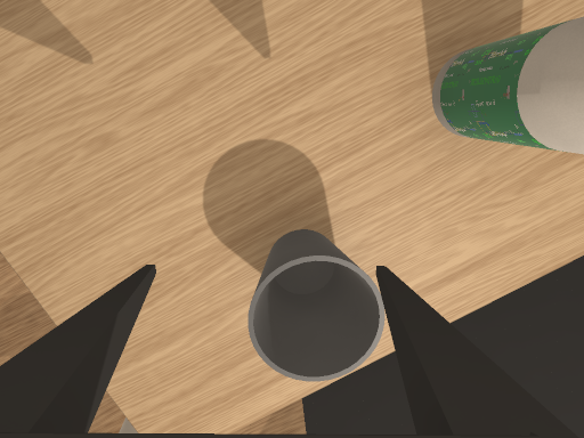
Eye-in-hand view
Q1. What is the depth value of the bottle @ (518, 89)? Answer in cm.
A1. Close to 20.5 cm.

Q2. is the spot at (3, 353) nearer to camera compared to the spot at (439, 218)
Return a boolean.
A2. false

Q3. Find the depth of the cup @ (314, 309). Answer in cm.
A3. Roughly 31.6 cm.

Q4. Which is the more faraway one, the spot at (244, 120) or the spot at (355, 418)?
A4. My answer is the spot at (355, 418).

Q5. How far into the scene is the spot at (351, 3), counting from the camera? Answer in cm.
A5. I'd say 29.3 cm.

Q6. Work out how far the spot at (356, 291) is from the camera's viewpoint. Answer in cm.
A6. It's about 28.4 cm away.

